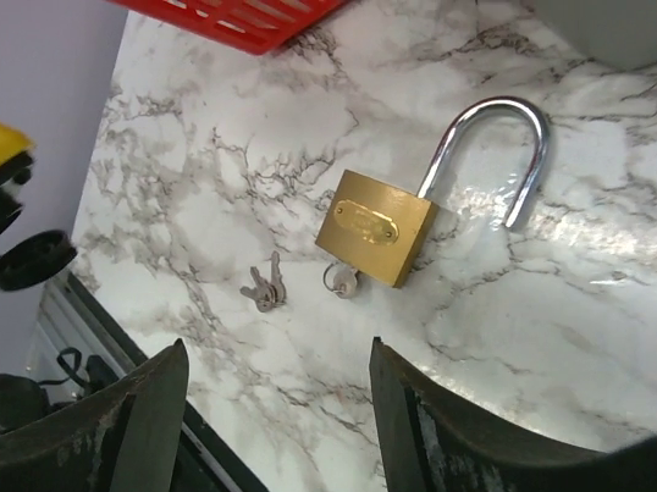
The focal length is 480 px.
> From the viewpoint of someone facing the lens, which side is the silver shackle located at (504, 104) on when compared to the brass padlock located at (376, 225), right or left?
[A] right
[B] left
[B] left
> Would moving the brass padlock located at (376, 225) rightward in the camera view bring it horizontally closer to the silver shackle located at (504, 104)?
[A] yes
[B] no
[A] yes
